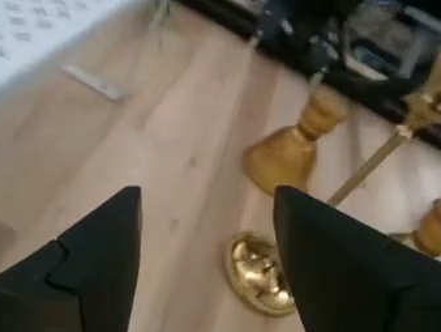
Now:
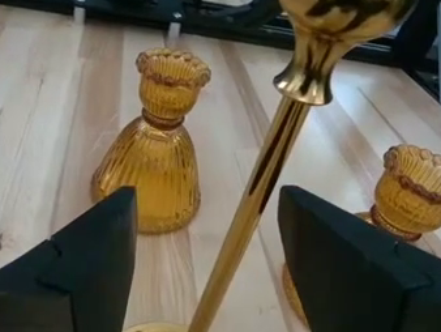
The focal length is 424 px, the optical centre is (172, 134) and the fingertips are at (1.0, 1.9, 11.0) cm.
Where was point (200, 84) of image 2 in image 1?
[339, 121]
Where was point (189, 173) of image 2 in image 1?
[307, 172]
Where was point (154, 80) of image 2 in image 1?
[314, 106]
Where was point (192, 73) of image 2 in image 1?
[338, 115]
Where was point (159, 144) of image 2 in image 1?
[297, 147]
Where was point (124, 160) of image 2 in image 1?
[271, 147]
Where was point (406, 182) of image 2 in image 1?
out of view
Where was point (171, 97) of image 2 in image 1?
[319, 121]
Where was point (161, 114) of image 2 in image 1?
[309, 128]
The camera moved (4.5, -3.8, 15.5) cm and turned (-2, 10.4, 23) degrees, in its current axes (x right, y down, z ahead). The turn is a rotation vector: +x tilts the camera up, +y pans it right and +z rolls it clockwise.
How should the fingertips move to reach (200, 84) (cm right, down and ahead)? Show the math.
In image 1: (339, 121)
Lens distortion: small, but there's too little parallax to triangulate reliably
Depth by eye ≈ 21.1 cm
Right of the camera = (x − centre x) × depth ÷ focal length = (200 − 172) × 21.1 ÷ 424 = 1.4 cm
Down from the camera = (y − centre y) × depth ÷ focal length = (84 − 134) × 21.1 ÷ 424 = -2.5 cm
From the fingertips = (right, down, depth) − fingertips = (1.4, -2.5, 21.1) − (1.0, 1.9, 11.0) = (0.4, -4.4, 10.1) cm
Is that point where the fingertips would close? no
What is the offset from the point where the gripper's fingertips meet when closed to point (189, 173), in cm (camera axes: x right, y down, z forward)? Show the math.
In image 1: (307, 172)
Lens distortion: small
Without the rotation = (307, 172) rotated by (2, -10.4, -23) degrees = (229, 118)
Disparity in y = 118 − 173 = -55 px
Pixels from centre = 118 − 134 = -16 px
Depth = (focal length × move down − pixels from centre × move ahead) ÷ disparity = (424 × (-3.8) − (-16) × 15.5) ÷ (-55) = (-1611.2 − (-248)) ÷ (-55) = -1363.2 ÷ (-55) = 24.8 cm
Right of the camera = (x − centre x) × depth ÷ focal length = (189 − 172) × 24.8 ÷ 424 = 1.0 cm
Down from the camera = (y − centre y) × depth ÷ focal length = (173 − 134) × 24.8 ÷ 424 = 2.3 cm
From the fingertips = (right, down, depth) − fingertips = (1.0, 2.3, 24.8) − (1.0, 1.9, 11.0) = (0.0, 0.4, 13.8) cm
Is that point where the fingertips would close? no
